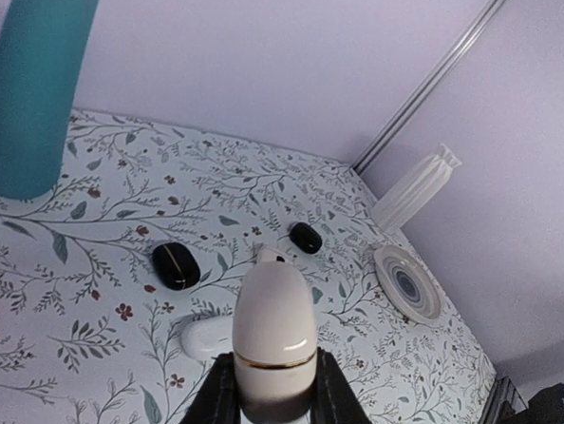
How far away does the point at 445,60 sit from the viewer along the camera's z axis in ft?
2.424

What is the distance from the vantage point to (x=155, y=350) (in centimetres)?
25.8

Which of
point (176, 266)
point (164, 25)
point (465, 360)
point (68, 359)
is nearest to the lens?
point (68, 359)

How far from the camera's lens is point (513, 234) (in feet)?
2.109

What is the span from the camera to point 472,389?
0.498 meters

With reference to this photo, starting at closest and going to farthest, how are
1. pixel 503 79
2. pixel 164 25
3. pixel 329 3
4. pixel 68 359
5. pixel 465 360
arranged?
pixel 68 359, pixel 164 25, pixel 329 3, pixel 465 360, pixel 503 79

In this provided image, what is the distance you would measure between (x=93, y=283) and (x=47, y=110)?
6.37 inches

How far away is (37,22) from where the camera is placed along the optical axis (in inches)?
6.15

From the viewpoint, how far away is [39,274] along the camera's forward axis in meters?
0.231

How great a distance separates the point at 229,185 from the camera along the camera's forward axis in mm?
502

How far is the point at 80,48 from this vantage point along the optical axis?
0.679 ft

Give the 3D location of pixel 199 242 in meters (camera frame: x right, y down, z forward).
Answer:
(-0.099, 0.038, 0.383)

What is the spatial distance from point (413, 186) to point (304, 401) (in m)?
0.670

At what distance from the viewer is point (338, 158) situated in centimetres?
88.3

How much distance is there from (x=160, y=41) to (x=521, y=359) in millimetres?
1000

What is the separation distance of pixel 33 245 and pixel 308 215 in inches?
17.26

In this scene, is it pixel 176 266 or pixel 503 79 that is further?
pixel 503 79

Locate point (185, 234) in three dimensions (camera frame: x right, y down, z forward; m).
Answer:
(-0.116, 0.027, 0.379)

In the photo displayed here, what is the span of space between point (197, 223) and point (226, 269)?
0.237 feet

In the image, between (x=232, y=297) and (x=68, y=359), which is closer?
(x=68, y=359)

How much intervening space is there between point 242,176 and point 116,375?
38.5 centimetres

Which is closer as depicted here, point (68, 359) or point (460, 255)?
point (68, 359)

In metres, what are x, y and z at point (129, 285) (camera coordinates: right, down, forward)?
(-0.148, 0.073, 0.287)
